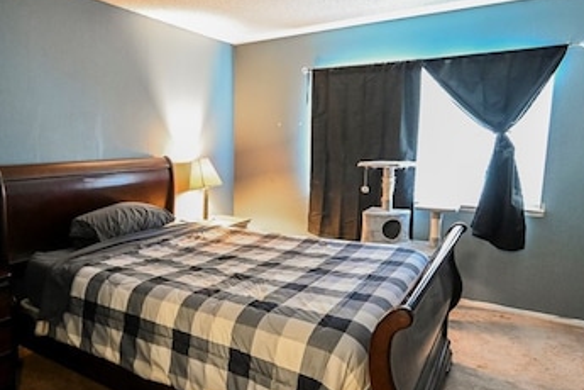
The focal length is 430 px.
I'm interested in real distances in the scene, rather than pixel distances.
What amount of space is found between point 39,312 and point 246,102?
3.20 m

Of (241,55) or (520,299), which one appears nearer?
(520,299)

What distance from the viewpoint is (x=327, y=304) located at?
1.88 m

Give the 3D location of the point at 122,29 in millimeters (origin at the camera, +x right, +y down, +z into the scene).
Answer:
(-1371, -1326, 3234)

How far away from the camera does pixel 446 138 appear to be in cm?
410

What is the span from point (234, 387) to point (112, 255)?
121 centimetres

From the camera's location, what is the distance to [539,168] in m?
3.84

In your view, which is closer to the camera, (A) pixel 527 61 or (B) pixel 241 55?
(A) pixel 527 61

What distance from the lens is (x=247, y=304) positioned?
1815mm

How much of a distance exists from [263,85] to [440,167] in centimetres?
192

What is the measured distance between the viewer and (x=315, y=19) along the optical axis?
3.99 m

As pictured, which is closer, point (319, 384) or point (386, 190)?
point (319, 384)

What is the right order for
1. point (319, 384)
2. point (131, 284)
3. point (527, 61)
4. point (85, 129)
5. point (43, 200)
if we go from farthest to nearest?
point (527, 61) → point (85, 129) → point (43, 200) → point (131, 284) → point (319, 384)

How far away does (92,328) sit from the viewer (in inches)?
79.2

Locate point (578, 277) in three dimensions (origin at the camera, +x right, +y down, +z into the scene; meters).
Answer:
(2.07, 0.62, 3.73)

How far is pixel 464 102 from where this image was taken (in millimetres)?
3887

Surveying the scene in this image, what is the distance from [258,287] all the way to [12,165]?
1759mm

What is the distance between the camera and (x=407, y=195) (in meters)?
4.11

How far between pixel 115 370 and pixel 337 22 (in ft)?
11.5

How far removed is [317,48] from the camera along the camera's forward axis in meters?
4.39

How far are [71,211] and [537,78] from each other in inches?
141

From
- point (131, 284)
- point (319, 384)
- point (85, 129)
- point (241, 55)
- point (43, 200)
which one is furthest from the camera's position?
point (241, 55)

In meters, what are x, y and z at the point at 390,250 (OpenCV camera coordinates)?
(0.58, 0.35, 2.91)
